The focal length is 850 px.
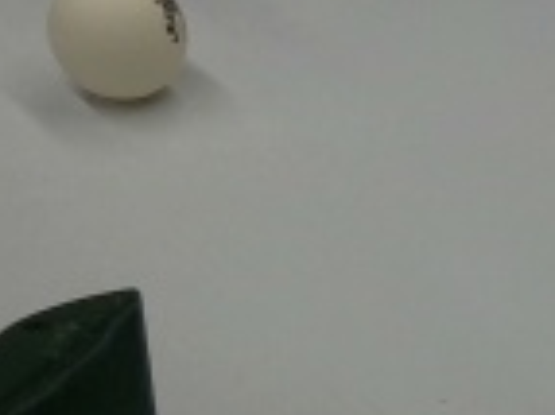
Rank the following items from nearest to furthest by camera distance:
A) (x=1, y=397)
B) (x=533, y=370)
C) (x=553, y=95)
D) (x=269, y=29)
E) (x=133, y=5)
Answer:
(x=1, y=397)
(x=533, y=370)
(x=133, y=5)
(x=553, y=95)
(x=269, y=29)

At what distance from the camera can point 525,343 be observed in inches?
8.23

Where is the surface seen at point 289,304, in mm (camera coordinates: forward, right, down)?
(220, 4, 25)

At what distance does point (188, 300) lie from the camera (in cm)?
22.1

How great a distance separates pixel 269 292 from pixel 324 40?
0.138 metres

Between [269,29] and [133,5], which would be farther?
[269,29]

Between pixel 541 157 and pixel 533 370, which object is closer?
pixel 533 370

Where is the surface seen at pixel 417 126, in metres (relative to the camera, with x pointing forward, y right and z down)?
(0.287, 0.047, -0.028)

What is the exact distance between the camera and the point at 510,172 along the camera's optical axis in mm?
269

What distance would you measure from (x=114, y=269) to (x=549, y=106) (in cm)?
16.5

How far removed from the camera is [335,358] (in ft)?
0.676

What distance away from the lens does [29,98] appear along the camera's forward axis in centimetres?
29.1

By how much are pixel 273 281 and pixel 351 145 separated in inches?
2.69

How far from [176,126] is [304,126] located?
39mm

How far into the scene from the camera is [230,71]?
0.310 meters

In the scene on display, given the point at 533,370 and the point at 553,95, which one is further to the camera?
the point at 553,95

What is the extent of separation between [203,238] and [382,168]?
0.062 meters

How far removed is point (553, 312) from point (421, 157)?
7.6 centimetres

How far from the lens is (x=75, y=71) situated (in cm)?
27.6

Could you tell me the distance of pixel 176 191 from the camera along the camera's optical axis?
25.6 centimetres

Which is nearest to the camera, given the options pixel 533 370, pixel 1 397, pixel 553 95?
pixel 1 397

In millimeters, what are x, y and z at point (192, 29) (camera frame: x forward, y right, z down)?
(332, -29, -65)

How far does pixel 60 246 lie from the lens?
237 mm
